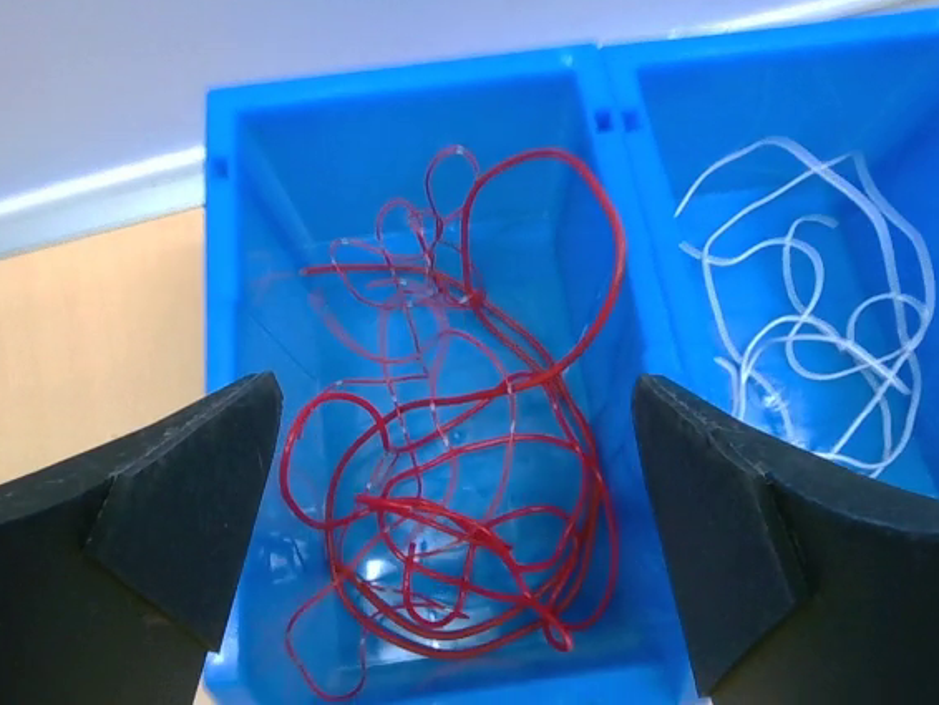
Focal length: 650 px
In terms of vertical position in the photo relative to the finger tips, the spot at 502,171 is further up.
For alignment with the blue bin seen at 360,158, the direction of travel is left.
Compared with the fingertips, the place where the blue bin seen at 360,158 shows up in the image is higher.
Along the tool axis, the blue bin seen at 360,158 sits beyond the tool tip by 146 mm.
